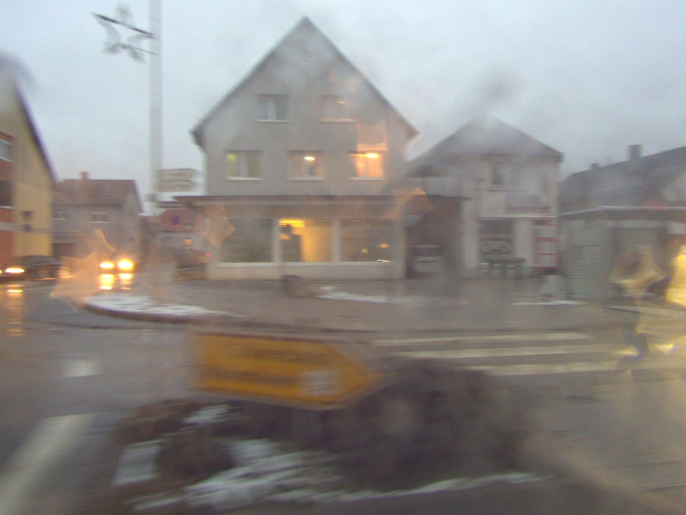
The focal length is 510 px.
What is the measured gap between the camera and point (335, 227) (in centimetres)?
2569

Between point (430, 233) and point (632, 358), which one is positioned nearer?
point (632, 358)

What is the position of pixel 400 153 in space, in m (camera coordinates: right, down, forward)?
(2.89, -5.02, 25.81)

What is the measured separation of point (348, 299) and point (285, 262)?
508 inches

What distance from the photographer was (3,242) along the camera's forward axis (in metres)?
30.0

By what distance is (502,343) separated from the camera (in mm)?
8027

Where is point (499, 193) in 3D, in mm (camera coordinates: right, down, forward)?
(8356, -3292, 27671)

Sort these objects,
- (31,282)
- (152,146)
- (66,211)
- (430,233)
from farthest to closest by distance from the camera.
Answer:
(66,211) > (430,233) > (31,282) > (152,146)

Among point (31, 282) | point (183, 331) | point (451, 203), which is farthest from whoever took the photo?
point (451, 203)

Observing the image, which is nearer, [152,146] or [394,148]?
[152,146]

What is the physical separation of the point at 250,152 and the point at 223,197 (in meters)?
3.05

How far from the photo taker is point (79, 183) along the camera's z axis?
181 ft

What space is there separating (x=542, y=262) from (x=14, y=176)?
31958 mm

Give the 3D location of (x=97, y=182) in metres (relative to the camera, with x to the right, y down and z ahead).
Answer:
(-27.27, -7.97, 55.31)

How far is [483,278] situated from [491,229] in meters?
2.65

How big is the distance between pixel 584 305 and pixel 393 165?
1530 cm

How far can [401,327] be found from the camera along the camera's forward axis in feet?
30.6

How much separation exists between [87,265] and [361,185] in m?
29.2

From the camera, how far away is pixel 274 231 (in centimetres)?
2533

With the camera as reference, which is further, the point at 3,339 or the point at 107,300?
the point at 107,300

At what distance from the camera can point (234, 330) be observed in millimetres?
8738

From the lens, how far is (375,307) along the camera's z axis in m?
11.4

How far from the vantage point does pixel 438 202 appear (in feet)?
91.8
